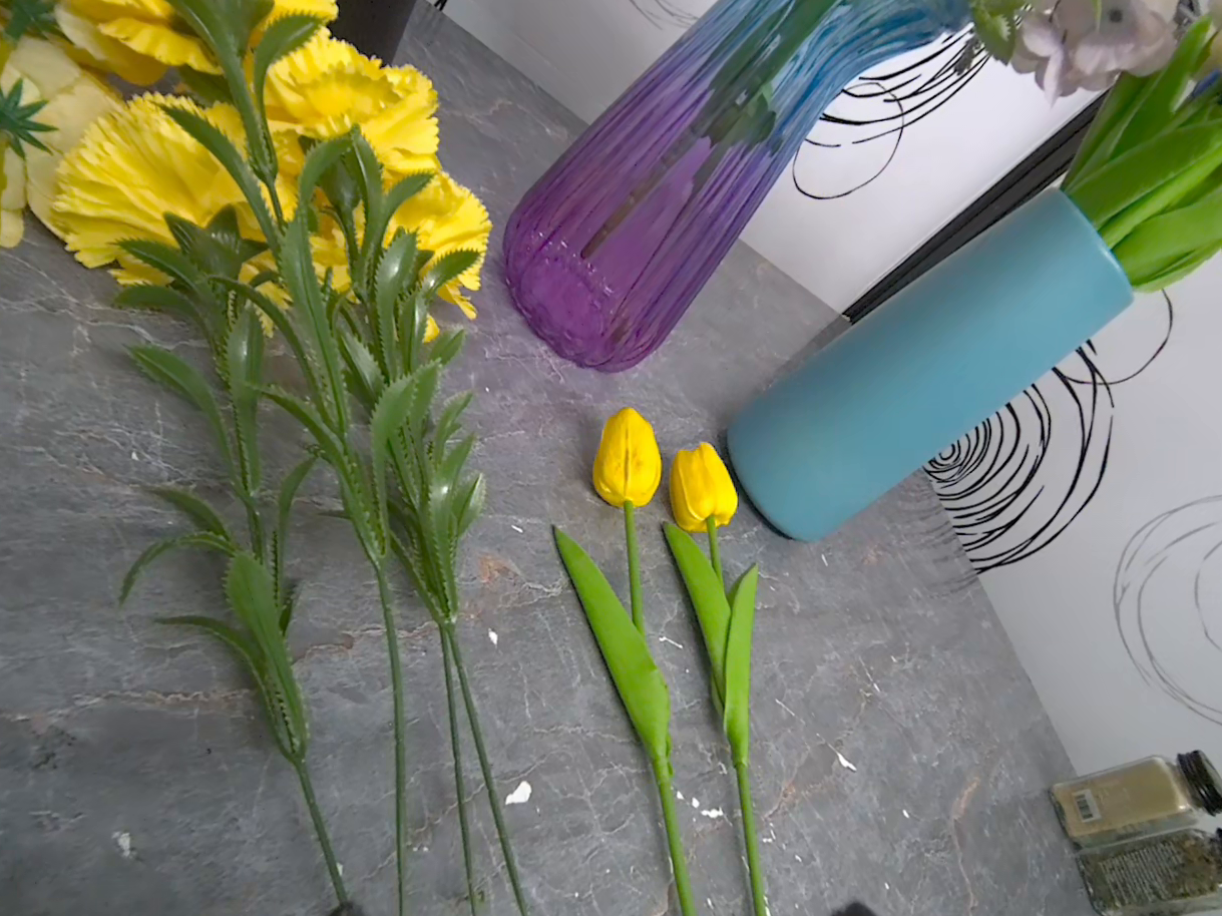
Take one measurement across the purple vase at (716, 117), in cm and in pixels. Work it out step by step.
Actual span ≈ 7.4 cm
Opposite edges: (657, 61), (777, 176)
Apparent span = √((777 − 657)² + (176 − 61)²) = 166 px
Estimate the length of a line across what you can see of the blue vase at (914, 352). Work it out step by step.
Actual span ≈ 8.3 cm
Opposite edges: (880, 306), (970, 428)
Apparent span = √((970 − 880)² + (428 − 306)²) = 152 px
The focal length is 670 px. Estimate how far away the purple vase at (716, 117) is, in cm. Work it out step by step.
Distance = focal length × actual span ÷ apparent span = 670 × 7.4 ÷ 166 = 29.9 cm
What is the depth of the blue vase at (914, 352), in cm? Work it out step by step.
Distance = focal length × actual span ÷ apparent span = 670 × 8.3 ÷ 152 = 36.6 cm
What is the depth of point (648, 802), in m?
0.267
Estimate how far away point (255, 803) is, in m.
0.177
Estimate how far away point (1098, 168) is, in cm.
32.1
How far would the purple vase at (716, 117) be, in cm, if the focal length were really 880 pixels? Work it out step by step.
Distance = focal length × actual span ÷ apparent span = 880 × 7.4 ÷ 166 = 39.2 cm
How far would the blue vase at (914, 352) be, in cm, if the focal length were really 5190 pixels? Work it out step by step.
Distance = focal length × actual span ÷ apparent span = 5190 × 8.3 ÷ 152 = 283.4 cm
